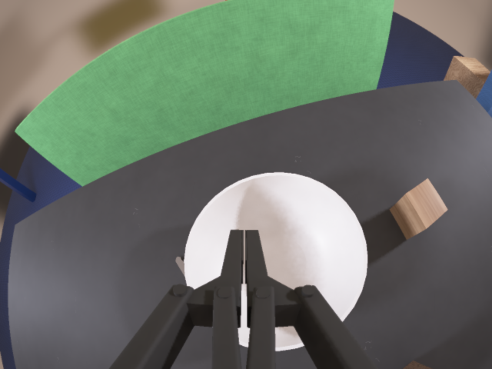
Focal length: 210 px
**Question:** What's the remaining forward stroke to the block @ x=418, y=209?
**Answer:** That'd be 51 millimetres.

**Question:** In which direction and by how much should the end effector translate sideways to align with the block @ x=418, y=209?
**Answer:** 173 millimetres right or so.

**Question:** What's the lateral misalignment of the bowl @ x=290, y=240 relative to the jaws?
**Answer:** It's 48 millimetres right.

**Question:** how should u move the fingers to reach the surface at x=354, y=159 (side, height, depth)
**Answer:** Travel 143 millimetres right, 5 millimetres up and 154 millimetres forward.

